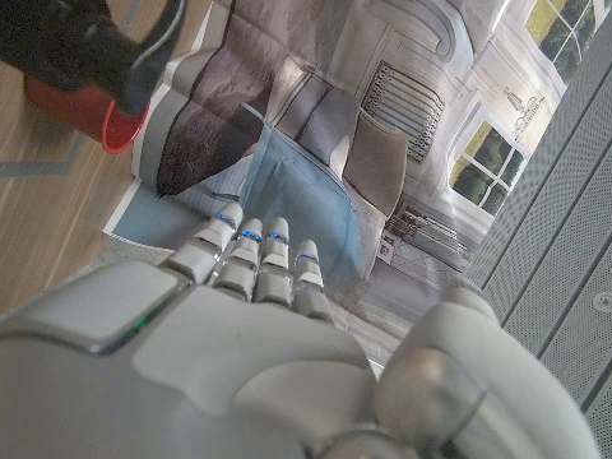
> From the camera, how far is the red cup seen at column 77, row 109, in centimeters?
30.8
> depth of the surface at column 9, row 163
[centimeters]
32.7
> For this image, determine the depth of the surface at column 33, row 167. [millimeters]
363
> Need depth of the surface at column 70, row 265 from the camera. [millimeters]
569
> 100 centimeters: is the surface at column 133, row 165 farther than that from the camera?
no
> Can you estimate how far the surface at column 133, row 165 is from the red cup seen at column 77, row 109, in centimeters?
34.2
